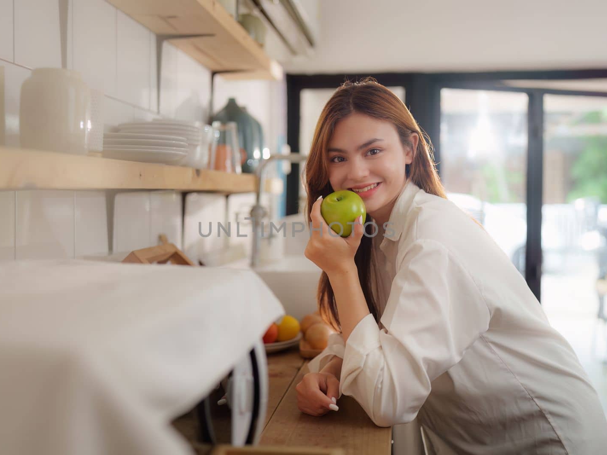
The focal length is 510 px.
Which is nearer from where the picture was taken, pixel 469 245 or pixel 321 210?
pixel 469 245

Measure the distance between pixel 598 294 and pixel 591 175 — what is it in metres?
0.80

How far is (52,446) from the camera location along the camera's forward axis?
360 millimetres

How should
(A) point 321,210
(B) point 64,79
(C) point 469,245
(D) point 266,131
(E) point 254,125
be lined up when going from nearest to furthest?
(B) point 64,79
(C) point 469,245
(A) point 321,210
(E) point 254,125
(D) point 266,131

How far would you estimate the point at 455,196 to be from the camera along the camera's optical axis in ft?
10.5

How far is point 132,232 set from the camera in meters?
1.36

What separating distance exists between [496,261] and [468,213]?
233mm

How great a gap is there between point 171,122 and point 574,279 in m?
3.20

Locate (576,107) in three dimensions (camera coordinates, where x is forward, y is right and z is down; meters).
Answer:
(3.19, 1.68, -0.74)

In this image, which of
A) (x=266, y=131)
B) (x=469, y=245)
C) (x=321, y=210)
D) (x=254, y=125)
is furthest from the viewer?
(x=266, y=131)

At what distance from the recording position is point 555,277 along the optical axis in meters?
3.46

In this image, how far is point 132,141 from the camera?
3.31 ft

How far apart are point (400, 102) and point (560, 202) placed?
2.41 metres

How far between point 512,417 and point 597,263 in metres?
2.81

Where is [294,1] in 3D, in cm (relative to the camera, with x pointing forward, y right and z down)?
(196, -3, -86)

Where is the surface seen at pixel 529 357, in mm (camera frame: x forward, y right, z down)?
(1068, 466, 268)

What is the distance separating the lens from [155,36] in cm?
149

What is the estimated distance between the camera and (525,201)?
309 cm

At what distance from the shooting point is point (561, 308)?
3.39 m

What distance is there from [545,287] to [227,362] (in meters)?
3.59

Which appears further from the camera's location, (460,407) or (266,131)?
(266,131)

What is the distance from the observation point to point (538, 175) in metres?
3.07
